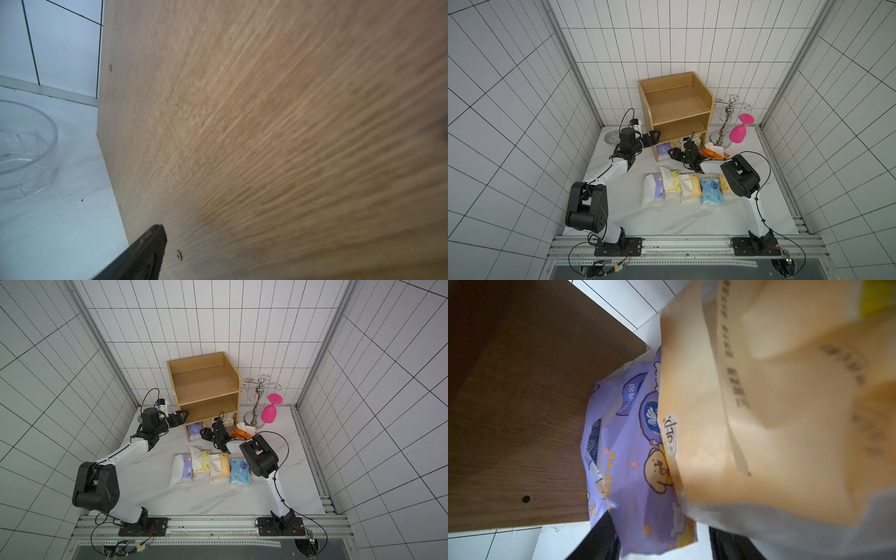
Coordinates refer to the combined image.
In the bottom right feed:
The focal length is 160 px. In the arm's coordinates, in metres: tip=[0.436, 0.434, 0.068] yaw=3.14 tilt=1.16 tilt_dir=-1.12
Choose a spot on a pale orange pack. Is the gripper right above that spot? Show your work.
Pale orange pack: at (775, 400)
Spot straight below the gripper: (668, 509)
Gap right in the picture ~ 0.071 m
Gap up in the picture ~ 0.026 m
Picture right, in the arm's axes = (cos(yaw), sin(yaw)) = (cos(3.14), sin(3.14)) = (-1.000, 0.002)
Picture up, in the arm's axes = (-sin(yaw), cos(yaw)) = (-0.002, -1.000)
Move = gap right * picture right + gap up * picture up = 0.071 * (-1.000, 0.002) + 0.026 * (-0.002, -1.000) = (-0.071, -0.026) m
Goal = tip + move = (0.436, 0.434) + (-0.071, -0.026) = (0.365, 0.408) m
Length of the move = sqrt((-0.071)**2 + (-0.026)**2) = 0.076 m
Lined up (within 0.02 m)? 0.076 >= 0.02, so no
